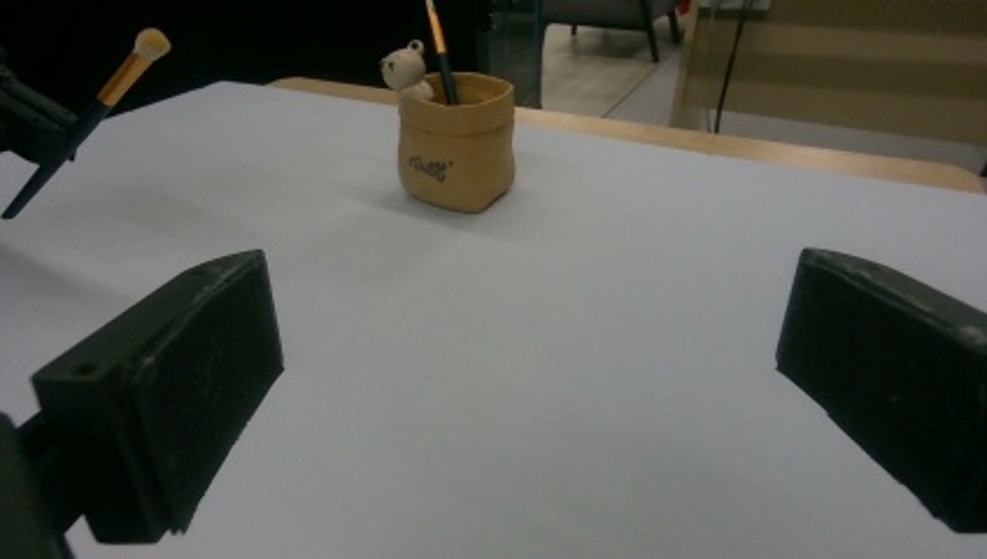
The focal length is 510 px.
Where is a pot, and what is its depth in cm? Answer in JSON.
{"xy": [457, 145], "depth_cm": 32.8}
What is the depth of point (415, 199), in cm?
38.2
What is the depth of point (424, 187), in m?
0.36
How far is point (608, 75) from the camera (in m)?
2.98
